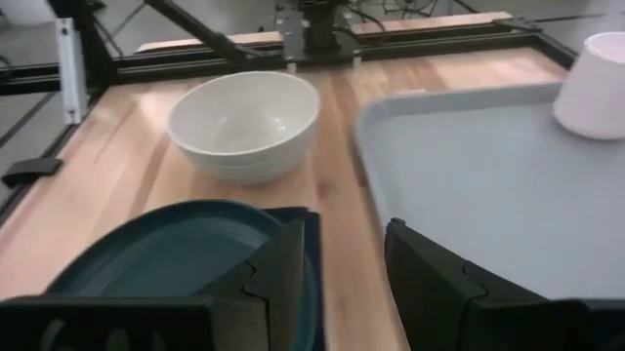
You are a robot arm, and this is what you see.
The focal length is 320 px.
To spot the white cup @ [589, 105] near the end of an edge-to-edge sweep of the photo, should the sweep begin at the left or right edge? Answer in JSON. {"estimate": "left"}
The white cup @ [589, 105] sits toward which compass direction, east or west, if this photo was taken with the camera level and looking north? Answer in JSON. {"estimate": "east"}
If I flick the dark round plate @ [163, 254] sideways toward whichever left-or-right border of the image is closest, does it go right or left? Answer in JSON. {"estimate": "left"}
